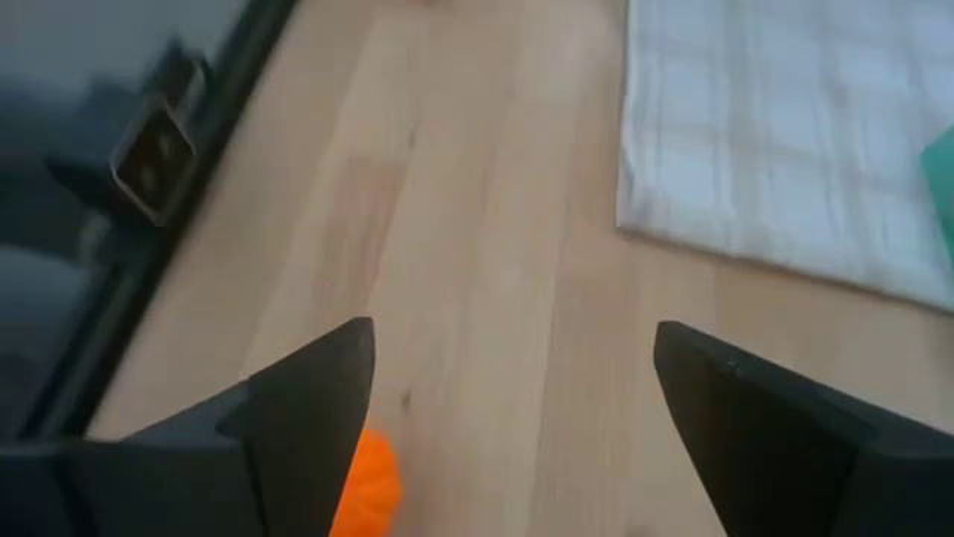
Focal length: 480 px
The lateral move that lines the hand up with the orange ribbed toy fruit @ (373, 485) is 49 mm left.
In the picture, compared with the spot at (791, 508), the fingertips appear higher.
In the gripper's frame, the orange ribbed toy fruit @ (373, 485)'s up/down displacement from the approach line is 85 mm down.
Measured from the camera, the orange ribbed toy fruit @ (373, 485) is 180 mm away.
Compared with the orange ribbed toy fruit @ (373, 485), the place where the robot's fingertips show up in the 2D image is higher.
